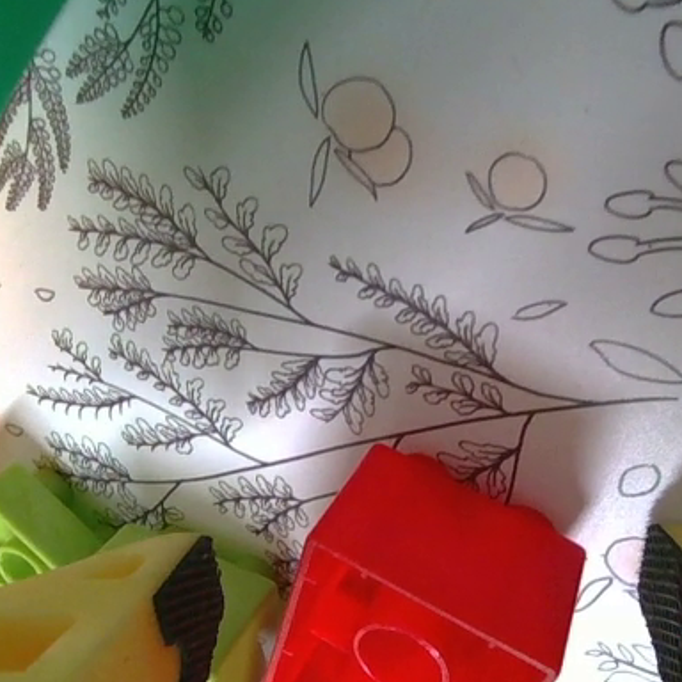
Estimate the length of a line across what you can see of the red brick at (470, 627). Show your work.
Actual size: about 3.3 cm
Edges: (297, 576), (564, 656)
Size in pixels = sqrt((564 - 297)^2 + (656 - 576)^2) = 279 px
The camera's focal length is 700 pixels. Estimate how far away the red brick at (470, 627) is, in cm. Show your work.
Depth = focal length * actual size / size in pixels = 700 * 3.3 / 279 = 8.3 cm
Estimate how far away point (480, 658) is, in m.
0.084
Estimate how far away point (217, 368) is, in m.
0.108
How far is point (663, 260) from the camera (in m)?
0.076
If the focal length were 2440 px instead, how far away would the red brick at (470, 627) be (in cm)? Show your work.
Depth = focal length * actual size / size in pixels = 2440 * 3.3 / 279 = 28.9 cm
